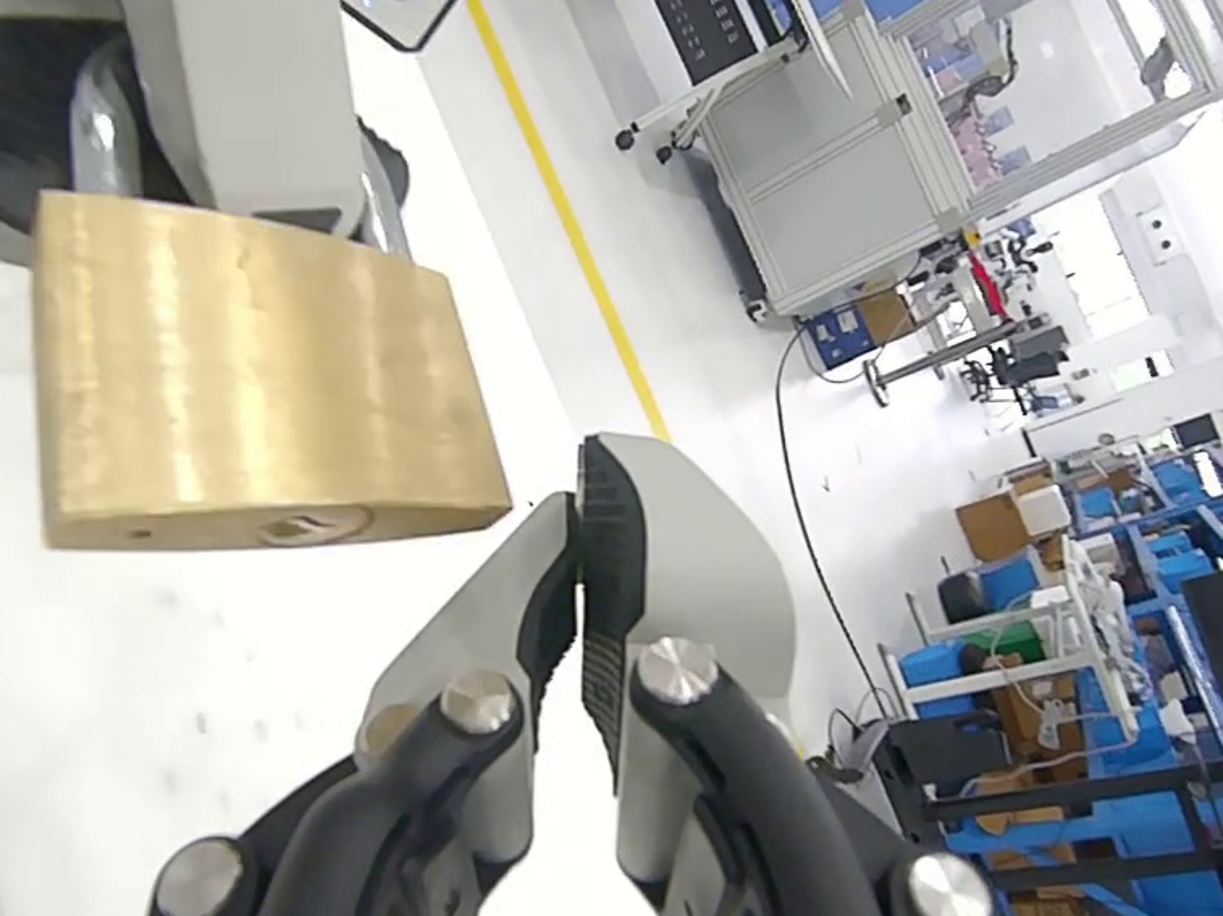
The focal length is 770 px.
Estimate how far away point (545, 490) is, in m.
0.506
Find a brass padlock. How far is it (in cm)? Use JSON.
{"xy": [254, 403], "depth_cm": 7.0}
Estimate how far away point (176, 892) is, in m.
0.068
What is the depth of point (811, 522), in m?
3.052
